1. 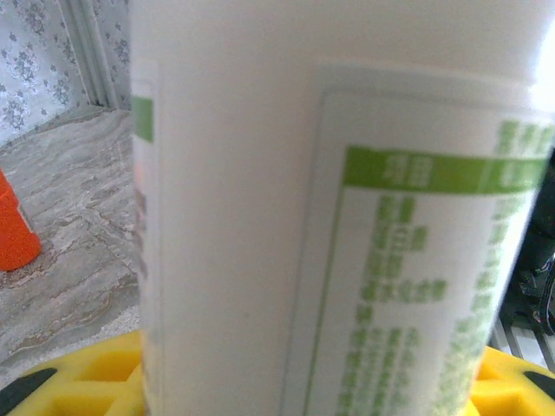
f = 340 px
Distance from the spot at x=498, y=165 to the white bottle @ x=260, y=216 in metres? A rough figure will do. 0.03
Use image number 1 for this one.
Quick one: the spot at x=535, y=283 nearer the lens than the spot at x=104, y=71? yep
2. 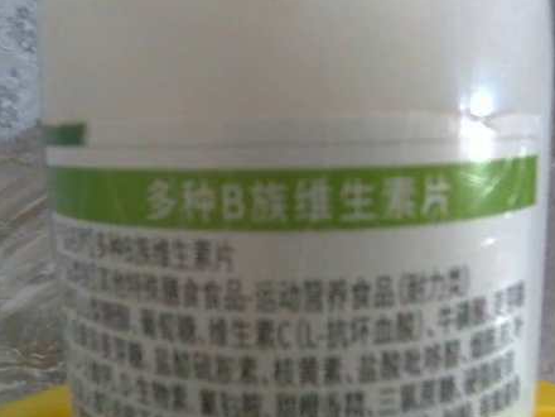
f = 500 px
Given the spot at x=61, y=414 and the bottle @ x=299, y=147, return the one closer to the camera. bottle @ x=299, y=147
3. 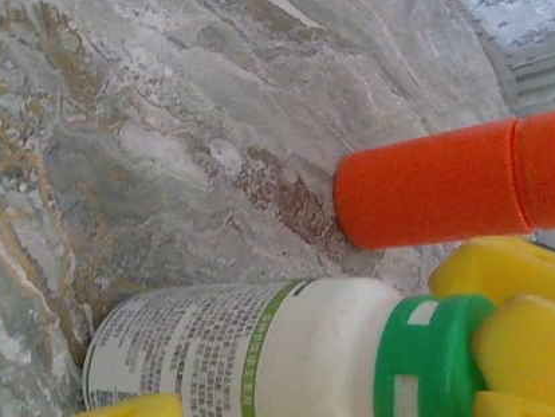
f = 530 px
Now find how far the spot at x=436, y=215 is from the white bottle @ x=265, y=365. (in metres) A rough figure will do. 0.15
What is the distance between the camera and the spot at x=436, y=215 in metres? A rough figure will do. 0.23
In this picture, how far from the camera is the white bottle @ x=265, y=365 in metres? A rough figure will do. 0.11
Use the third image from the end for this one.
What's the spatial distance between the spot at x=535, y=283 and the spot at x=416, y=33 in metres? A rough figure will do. 0.44
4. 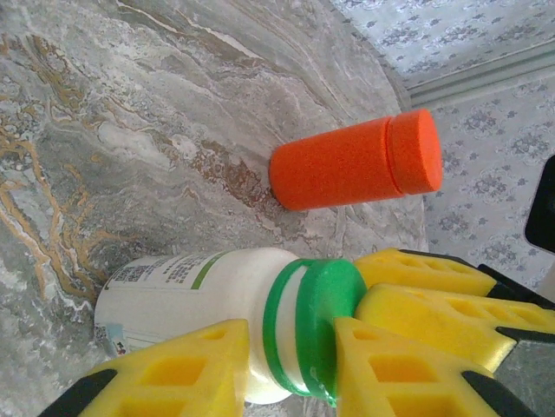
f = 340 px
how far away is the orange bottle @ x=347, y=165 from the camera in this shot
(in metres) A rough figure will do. 0.21
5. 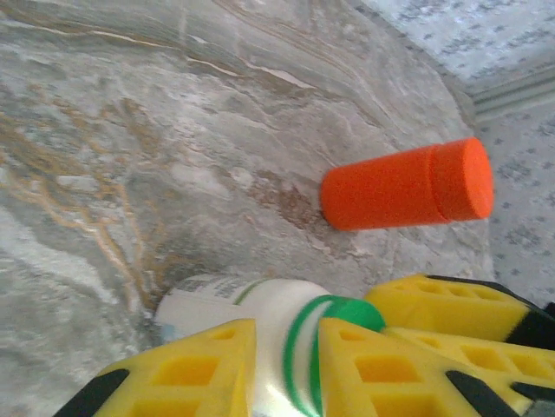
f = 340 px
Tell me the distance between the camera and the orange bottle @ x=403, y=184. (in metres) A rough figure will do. 0.22
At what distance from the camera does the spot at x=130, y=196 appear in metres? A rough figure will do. 0.17
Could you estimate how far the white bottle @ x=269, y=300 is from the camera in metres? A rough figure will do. 0.12
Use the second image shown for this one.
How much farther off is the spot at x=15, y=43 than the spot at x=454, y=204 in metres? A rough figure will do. 0.50
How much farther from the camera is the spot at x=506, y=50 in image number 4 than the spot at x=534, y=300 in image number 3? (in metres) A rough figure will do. 0.44
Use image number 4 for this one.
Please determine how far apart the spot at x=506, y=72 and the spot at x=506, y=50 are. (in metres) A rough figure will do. 0.04
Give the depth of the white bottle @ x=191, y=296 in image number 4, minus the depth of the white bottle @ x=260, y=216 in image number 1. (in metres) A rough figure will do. 0.07
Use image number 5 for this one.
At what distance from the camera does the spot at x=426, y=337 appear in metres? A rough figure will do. 0.10
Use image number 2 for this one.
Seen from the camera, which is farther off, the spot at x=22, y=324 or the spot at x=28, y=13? spot at x=28, y=13
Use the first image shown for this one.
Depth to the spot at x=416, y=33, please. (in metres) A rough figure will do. 0.04
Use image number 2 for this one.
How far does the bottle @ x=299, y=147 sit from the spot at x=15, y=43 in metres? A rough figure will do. 0.60
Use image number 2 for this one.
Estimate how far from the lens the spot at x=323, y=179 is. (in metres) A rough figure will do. 0.04
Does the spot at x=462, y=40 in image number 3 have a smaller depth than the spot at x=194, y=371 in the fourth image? nope
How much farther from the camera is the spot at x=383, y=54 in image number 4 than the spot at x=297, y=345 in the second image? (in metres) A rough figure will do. 0.47
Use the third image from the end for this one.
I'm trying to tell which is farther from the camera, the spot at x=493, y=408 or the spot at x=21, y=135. spot at x=21, y=135
